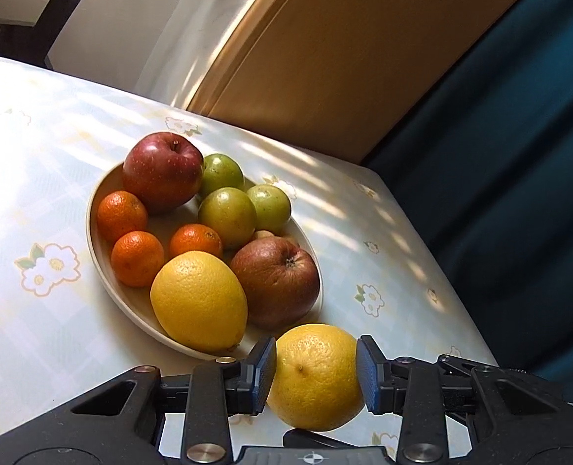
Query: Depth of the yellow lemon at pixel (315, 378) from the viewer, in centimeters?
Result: about 14.8 centimeters
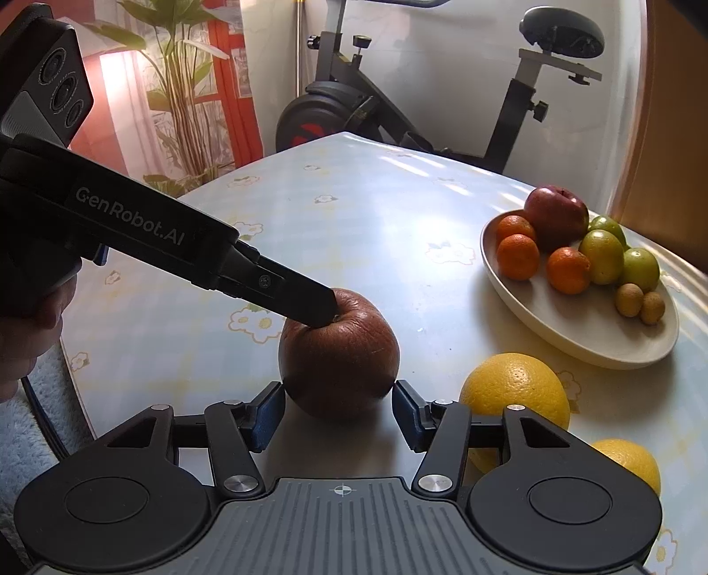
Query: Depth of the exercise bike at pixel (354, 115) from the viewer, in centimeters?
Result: about 85.1 centimeters
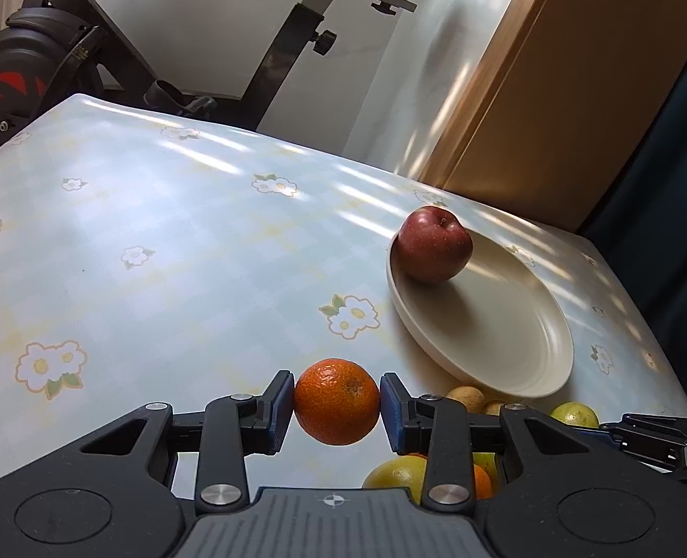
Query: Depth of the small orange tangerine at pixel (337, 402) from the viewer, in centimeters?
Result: about 13.0 centimeters
